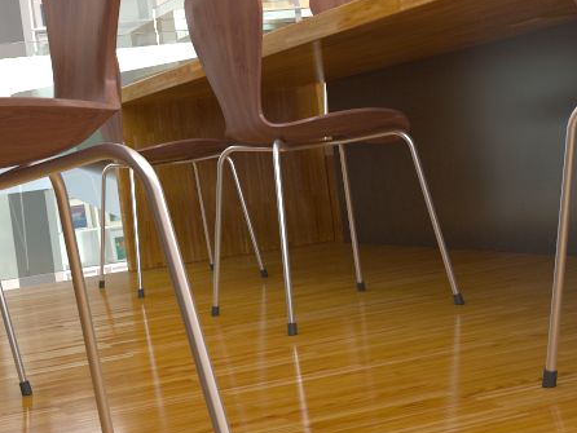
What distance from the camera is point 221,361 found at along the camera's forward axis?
6.40ft

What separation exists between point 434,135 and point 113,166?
93 centimetres

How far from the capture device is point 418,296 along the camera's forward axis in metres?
2.47

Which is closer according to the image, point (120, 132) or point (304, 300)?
point (304, 300)

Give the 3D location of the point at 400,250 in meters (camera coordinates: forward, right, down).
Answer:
(3.51, 0.33, 0.10)

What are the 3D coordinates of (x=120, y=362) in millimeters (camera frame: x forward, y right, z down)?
(2047, -301, 264)

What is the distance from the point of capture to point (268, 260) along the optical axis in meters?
3.66

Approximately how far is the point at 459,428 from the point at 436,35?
1.46m

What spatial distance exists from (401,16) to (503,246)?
1178mm

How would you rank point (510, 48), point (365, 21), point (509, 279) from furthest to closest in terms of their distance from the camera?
point (510, 48) → point (509, 279) → point (365, 21)

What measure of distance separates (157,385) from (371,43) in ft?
3.69

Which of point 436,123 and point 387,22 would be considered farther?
point 436,123

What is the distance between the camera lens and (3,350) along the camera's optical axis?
7.70ft

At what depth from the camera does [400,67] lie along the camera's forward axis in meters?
3.49

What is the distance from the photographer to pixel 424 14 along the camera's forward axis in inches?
84.3

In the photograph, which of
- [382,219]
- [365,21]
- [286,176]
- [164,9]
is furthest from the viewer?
[164,9]

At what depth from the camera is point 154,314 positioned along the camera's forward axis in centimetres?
265

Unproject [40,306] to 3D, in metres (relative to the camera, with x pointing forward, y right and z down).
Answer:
(3.08, -0.67, 0.25)

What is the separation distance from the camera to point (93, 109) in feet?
2.58

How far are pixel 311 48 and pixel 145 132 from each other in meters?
1.40

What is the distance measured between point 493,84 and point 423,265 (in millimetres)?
510

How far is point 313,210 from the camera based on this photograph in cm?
409

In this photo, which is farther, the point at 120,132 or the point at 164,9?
the point at 164,9
